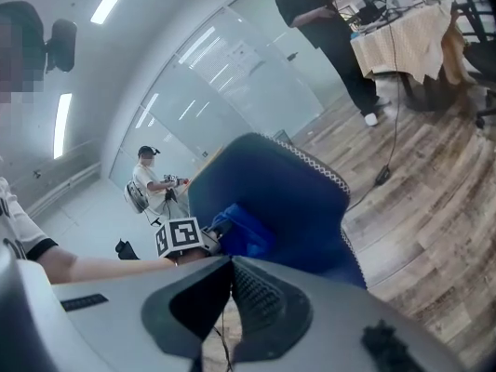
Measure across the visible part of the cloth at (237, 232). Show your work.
Physical size ≈ 16.4 cm
Opposite edges: (217, 214), (262, 256)
Size in pixels = sqrt((262 - 217)^2 + (256 - 214)^2) = 62 px
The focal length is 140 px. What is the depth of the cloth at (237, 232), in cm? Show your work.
Distance = focal length * physical size / size in pixels = 140 * 16.4 / 62 = 37.0 cm
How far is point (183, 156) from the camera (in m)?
2.558
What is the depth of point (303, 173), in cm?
24.6
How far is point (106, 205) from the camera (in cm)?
270.7
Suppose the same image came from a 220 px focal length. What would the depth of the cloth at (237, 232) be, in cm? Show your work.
Distance = focal length * physical size / size in pixels = 220 * 16.4 / 62 = 58.2 cm
